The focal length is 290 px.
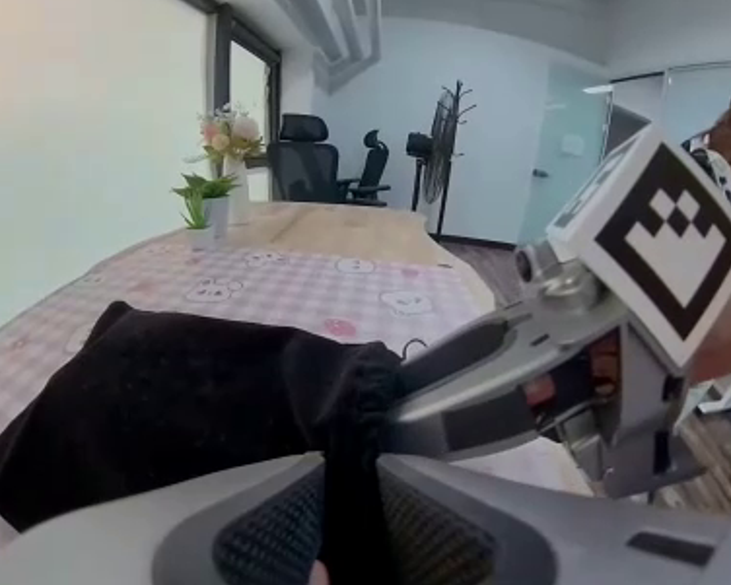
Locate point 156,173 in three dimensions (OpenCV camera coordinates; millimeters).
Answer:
(-912, -537, 1081)

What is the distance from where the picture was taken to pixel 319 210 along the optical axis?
104.8 cm

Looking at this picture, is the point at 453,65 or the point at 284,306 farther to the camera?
the point at 453,65

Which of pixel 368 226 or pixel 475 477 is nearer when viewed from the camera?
pixel 475 477

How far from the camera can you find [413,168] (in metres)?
3.202

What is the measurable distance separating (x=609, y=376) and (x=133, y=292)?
56.0 centimetres

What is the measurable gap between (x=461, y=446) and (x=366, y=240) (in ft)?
2.152

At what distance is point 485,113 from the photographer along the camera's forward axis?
9.551ft

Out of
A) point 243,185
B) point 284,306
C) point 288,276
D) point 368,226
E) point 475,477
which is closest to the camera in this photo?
point 475,477

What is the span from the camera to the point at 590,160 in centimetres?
295.5

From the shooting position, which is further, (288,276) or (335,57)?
(335,57)

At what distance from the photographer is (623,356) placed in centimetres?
8.5

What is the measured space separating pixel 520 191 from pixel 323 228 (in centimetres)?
327.4

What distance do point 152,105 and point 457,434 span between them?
1536 millimetres

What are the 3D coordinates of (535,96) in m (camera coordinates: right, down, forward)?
(1.940, -2.259, 2.771)

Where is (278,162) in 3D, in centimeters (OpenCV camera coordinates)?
(-54.6, -84.0, 175.4)

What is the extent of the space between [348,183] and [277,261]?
2319 mm

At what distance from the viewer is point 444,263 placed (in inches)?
24.87

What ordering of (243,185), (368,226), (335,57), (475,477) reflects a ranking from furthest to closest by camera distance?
1. (335,57)
2. (368,226)
3. (243,185)
4. (475,477)

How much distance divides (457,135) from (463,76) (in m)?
0.666

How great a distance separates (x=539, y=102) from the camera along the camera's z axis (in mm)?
2787

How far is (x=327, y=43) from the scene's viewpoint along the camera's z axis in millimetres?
2330

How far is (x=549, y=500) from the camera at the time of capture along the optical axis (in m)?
0.059
